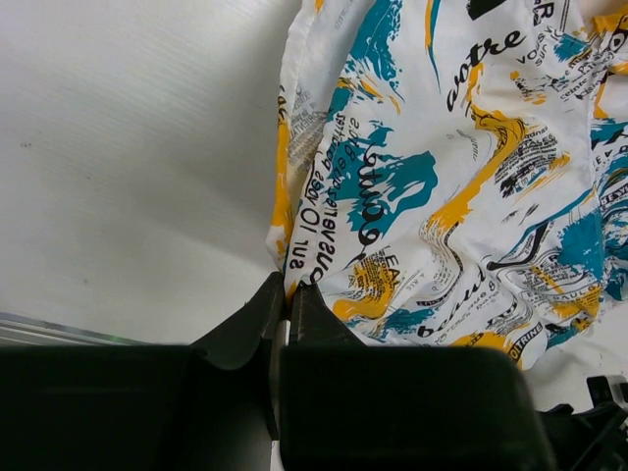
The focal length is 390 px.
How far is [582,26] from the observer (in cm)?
27.0

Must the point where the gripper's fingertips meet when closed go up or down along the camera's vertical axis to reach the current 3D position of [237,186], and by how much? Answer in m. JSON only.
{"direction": "up", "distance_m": 0.055}

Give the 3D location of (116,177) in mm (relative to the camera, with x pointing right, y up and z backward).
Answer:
(-128, 42, -258)

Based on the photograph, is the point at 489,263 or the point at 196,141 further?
the point at 489,263

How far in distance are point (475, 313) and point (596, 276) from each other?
0.486 feet

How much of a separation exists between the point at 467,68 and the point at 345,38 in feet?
0.340

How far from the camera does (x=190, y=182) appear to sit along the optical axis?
0.894 feet

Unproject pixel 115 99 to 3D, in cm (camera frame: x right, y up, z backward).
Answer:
(-11.8, 8.6, -23.5)

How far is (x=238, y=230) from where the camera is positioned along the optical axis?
301mm

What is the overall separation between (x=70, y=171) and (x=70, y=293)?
99mm

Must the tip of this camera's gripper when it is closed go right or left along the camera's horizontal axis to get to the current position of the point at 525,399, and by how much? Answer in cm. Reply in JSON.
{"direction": "right", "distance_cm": 2.4}

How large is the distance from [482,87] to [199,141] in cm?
20.4

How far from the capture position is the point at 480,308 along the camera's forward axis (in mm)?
365

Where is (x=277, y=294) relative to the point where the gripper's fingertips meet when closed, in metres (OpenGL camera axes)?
(-0.004, 0.000, 0.032)

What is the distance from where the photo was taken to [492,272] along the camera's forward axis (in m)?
0.359

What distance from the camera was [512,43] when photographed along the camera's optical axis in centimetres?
26.3

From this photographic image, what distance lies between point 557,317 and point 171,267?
0.408 meters

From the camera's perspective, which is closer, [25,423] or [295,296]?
[25,423]

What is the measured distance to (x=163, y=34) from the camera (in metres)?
0.226

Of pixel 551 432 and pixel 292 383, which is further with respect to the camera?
pixel 551 432

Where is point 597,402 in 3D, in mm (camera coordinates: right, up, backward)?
(353, -199, -463)

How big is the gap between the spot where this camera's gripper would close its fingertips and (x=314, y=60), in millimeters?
119

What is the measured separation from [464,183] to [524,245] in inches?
4.61

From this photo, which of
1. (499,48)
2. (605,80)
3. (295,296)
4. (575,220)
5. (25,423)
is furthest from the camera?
(575,220)

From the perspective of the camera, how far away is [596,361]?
54.8 centimetres

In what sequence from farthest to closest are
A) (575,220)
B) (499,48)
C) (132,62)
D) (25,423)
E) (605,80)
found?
(575,220)
(605,80)
(499,48)
(132,62)
(25,423)

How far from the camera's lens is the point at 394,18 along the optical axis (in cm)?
22.3
